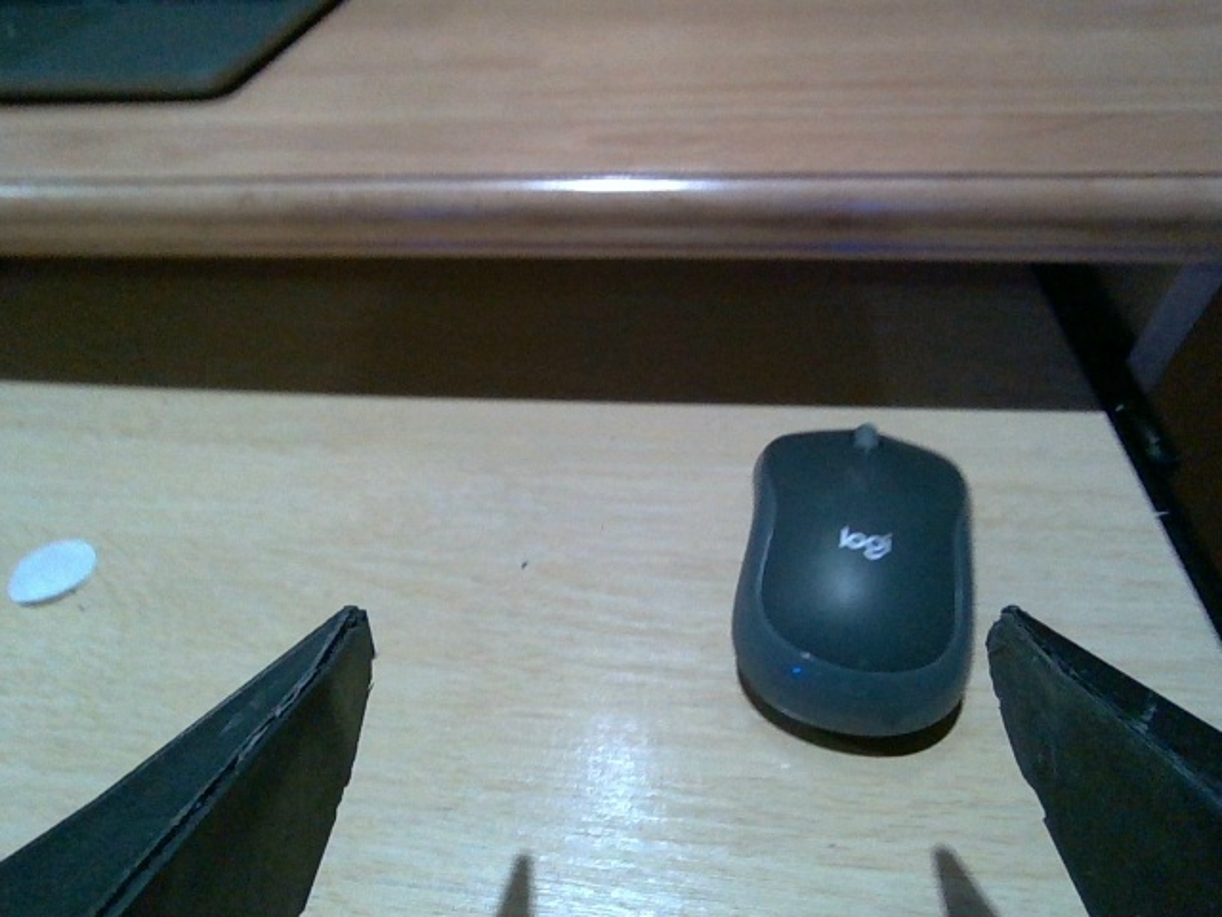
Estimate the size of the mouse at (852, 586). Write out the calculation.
Actual size ≈ 8.0 cm
Opposite edges: (852, 430), (852, 736)
Size in the image = 736 - 430 = 306 px
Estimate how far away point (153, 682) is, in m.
0.204
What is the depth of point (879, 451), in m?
0.199
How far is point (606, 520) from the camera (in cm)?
23.6
